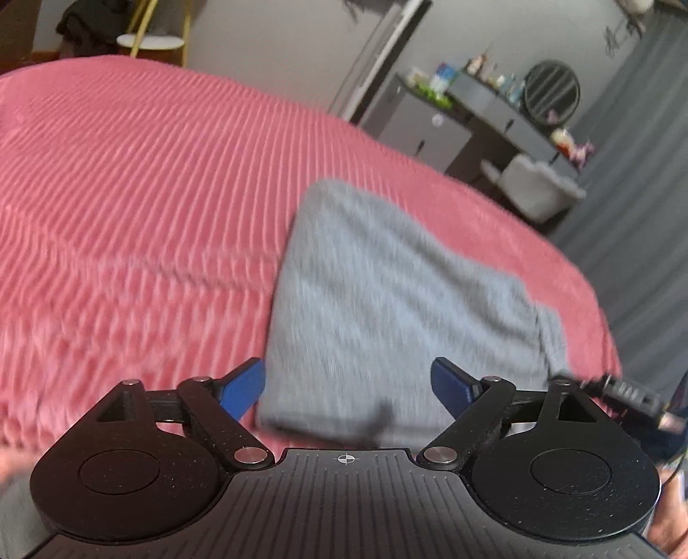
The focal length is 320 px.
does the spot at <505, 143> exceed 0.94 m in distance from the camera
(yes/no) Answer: yes
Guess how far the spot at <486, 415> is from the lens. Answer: 7.6 cm from the camera.
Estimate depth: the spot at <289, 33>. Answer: Looks like 140.5 cm.
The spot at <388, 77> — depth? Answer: Its depth is about 151.4 cm.
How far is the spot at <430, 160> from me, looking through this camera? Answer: It's 157.8 cm away.
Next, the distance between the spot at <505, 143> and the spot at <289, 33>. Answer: 139.1 cm or so.
